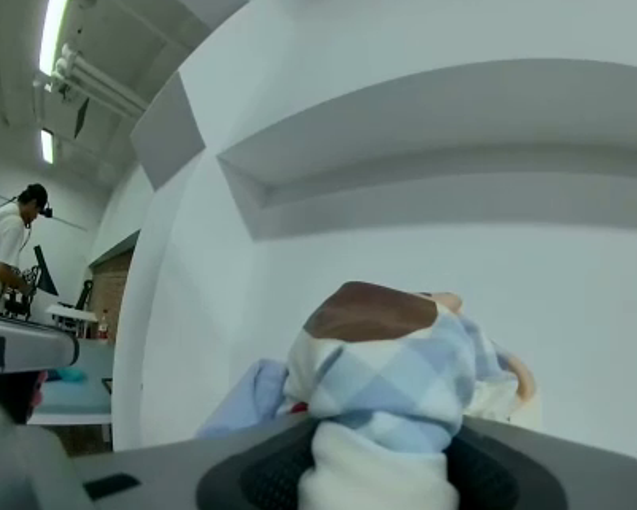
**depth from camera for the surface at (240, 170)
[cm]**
58.5 cm

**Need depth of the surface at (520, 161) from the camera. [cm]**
28.3 cm

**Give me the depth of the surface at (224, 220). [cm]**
55.1 cm

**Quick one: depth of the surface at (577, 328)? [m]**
0.169 m

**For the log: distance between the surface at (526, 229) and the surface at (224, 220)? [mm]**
573 mm

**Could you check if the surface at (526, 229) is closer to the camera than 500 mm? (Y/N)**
Y

